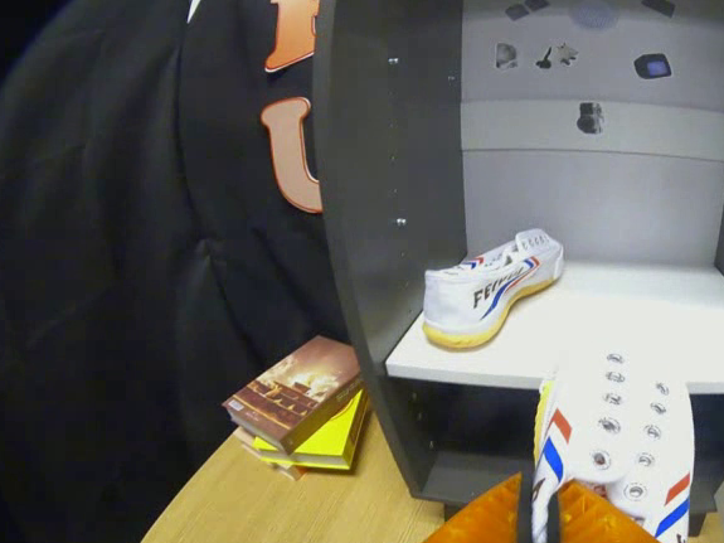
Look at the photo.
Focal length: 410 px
Estimate, in the real 3D scene, the distance from the shoe cabinet at [379, 151] to pixel [608, 124]. Answer in a sentence.
=> Taking depth into account, the shoe cabinet at [379, 151] and pixel [608, 124] are 29.7 cm apart.
Compute the depth of the shoe cabinet at [379, 151] in camera coordinates. Answer in a sentence.
=> The distance from the camera to the shoe cabinet at [379, 151] is 31.1 cm.
i need the depth for pixel [508, 58]
Answer in a sentence.
=> Along the camera's viewing axis, pixel [508, 58] is 43.4 cm out.
Looking at this photo, what's the depth of pixel [705, 20]? Answer in a sentence.
=> Looking through the camera, pixel [705, 20] is about 28.1 cm away.
